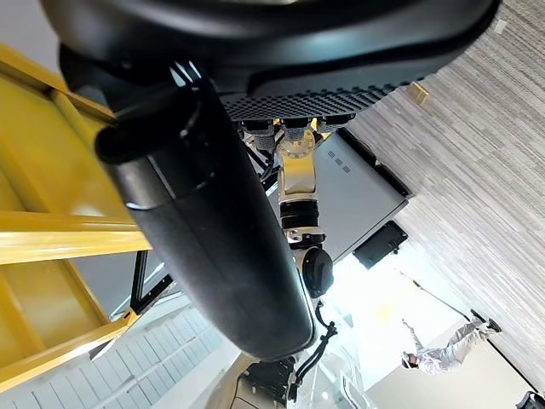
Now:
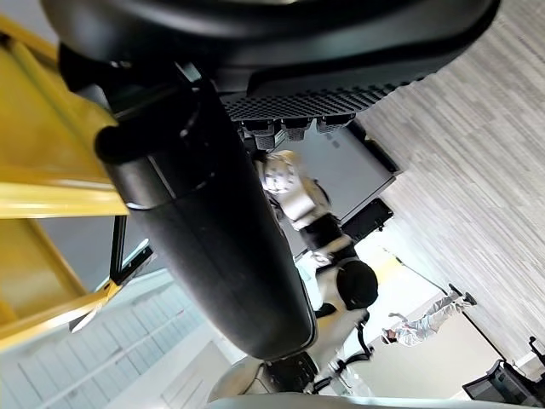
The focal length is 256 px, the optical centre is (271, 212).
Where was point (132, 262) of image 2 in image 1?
[151, 291]
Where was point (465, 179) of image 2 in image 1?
[479, 203]
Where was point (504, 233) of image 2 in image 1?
[524, 258]
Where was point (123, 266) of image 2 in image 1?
[143, 295]
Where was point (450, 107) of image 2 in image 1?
[458, 135]
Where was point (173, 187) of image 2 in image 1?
on the gripper
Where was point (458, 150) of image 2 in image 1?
[470, 175]
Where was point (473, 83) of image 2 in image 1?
[480, 113]
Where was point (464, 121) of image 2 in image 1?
[473, 147]
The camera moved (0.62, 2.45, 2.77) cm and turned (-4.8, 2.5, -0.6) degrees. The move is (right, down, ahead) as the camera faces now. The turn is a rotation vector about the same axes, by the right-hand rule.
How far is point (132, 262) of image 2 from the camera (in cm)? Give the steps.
Same point in image 1: (151, 291)
Lens distortion: small
Without the rotation = (151, 291) rotated by (4.8, -2.5, 0.6) degrees = (139, 268)
Parallax in x = 139 - 132 = 7 px, too small to triangulate
Estimated depth ~ 66.7 cm
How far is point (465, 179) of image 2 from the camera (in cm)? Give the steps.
Same point in image 1: (479, 203)
Lens distortion: small
Without the rotation = (479, 203) rotated by (4.8, -2.5, 0.6) degrees = (462, 184)
Parallax in y = 184 - 179 = 5 px, too small to triangulate
Estimated depth ~ 148.6 cm
